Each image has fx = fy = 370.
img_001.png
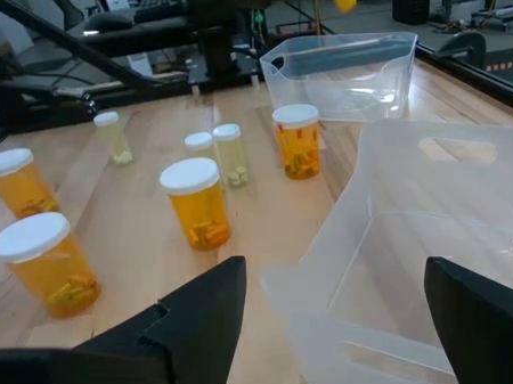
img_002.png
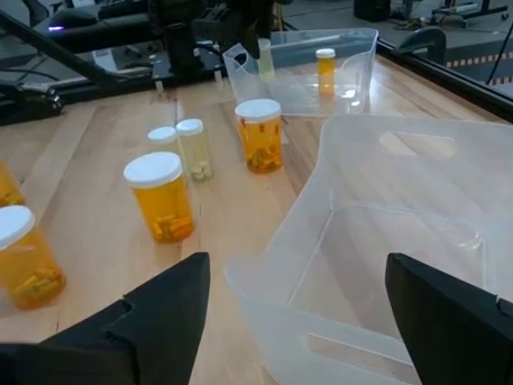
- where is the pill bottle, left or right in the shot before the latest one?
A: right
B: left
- B: left
